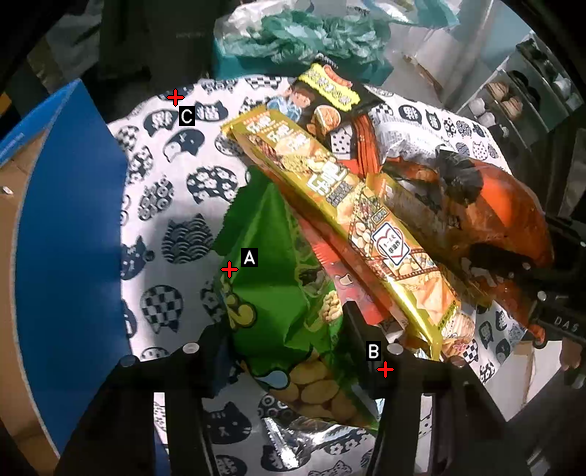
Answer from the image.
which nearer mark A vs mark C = mark A
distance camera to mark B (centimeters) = 6.8
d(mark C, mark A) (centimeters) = 21.1
